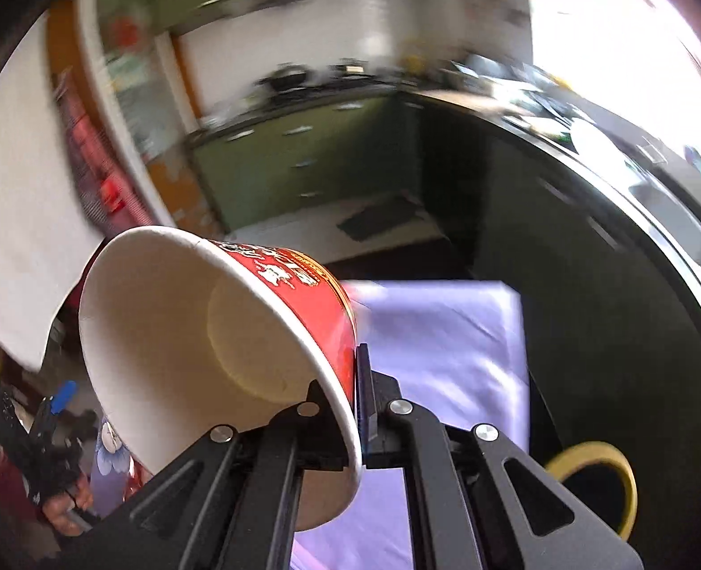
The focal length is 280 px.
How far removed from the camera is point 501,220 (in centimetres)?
82.3

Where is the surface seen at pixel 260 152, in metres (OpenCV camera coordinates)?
(-0.521, -0.774, 1.411)

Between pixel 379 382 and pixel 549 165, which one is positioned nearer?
pixel 379 382

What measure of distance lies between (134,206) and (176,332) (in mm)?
1167

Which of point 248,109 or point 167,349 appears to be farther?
point 248,109

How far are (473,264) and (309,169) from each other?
42.52 inches

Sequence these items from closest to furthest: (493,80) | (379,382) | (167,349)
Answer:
(379,382) → (167,349) → (493,80)

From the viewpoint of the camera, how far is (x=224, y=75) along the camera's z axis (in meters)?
1.35

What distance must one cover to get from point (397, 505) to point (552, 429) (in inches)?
35.59

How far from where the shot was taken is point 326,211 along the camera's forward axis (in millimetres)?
1803

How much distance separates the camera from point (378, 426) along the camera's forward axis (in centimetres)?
7.4

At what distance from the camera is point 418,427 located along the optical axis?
2.66 inches

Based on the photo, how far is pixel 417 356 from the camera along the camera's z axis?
30.7 cm

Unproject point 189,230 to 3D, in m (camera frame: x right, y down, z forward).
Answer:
(-0.859, -0.296, 1.275)

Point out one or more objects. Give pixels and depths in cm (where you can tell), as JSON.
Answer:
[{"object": "yellow-rimmed bin", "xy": [618, 485]}, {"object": "counter", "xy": [440, 329], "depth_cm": 31.4}, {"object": "noodle cup", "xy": [194, 352], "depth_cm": 14.1}]

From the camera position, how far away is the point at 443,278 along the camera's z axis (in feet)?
4.14

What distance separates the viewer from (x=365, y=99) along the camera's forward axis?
1293 millimetres

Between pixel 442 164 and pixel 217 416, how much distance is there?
1.28 m
